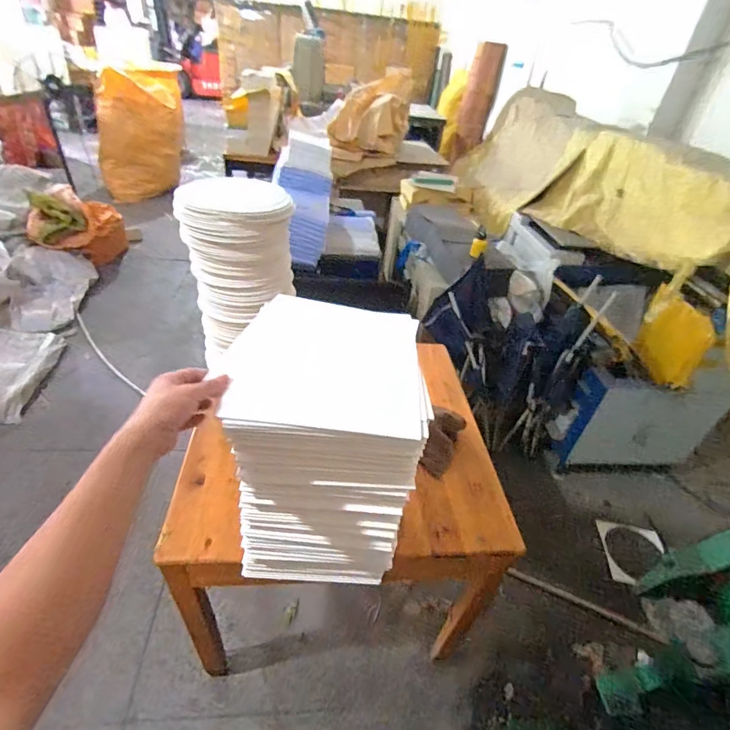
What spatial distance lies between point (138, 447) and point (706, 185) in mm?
2001

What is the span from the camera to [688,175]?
1.616m

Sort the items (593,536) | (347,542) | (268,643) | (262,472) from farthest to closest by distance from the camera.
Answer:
(593,536) > (268,643) > (347,542) > (262,472)

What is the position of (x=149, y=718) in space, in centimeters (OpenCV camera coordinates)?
(-59.1, 97.0, 115.3)

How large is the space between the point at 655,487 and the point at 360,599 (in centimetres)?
139.5

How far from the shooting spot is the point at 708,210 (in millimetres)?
1521

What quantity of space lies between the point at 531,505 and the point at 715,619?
1206mm

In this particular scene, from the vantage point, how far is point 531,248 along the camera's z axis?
2.252m

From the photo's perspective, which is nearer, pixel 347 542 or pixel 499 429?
pixel 347 542

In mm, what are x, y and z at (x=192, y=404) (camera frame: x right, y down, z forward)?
(-208, 48, 505)

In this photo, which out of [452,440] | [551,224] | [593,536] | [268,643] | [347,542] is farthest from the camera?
[551,224]

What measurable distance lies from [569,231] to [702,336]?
821mm

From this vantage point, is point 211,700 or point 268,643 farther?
point 268,643

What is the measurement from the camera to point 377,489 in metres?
0.655

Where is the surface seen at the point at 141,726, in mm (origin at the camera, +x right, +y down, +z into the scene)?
(-605, 981, 1139)

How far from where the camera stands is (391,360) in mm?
653

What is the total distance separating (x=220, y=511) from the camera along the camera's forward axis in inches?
35.44

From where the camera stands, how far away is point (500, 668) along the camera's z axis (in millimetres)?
1256

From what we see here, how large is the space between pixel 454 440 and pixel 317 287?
3.874 feet

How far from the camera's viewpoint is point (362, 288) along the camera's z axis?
210.8 centimetres

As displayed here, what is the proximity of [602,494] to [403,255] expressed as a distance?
148.7cm

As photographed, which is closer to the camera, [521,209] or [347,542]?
[347,542]

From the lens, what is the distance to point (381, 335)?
2.291ft
